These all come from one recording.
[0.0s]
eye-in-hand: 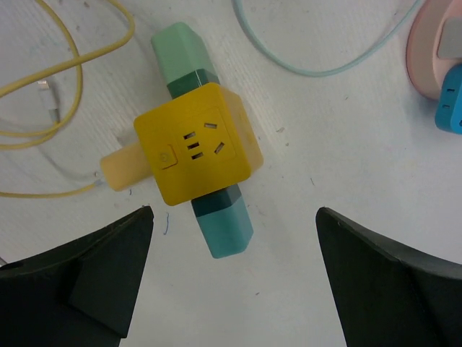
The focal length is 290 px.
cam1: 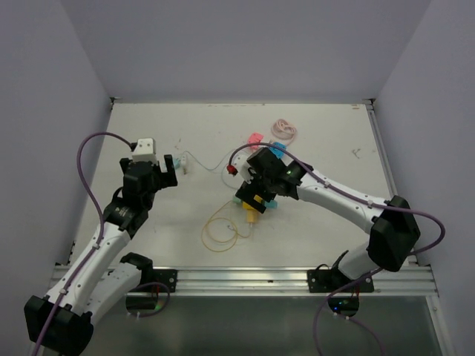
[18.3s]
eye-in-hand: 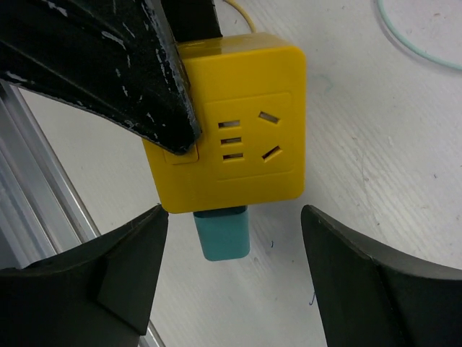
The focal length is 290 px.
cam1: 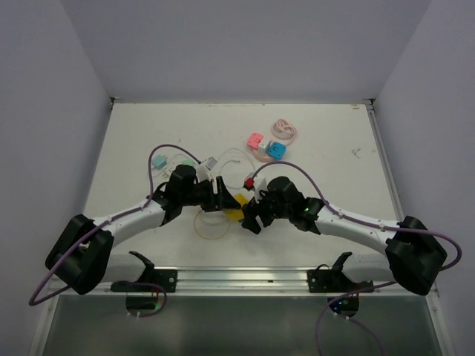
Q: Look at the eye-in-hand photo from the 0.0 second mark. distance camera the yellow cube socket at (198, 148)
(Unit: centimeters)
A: 16.4
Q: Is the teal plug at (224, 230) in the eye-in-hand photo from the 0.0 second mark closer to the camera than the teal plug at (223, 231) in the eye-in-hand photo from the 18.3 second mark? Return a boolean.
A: False
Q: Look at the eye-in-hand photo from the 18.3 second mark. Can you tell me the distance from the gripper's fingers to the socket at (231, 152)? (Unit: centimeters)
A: 5.3
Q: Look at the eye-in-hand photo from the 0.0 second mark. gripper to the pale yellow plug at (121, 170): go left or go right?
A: left
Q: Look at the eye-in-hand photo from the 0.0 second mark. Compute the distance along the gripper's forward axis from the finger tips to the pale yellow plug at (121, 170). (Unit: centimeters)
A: 4.5
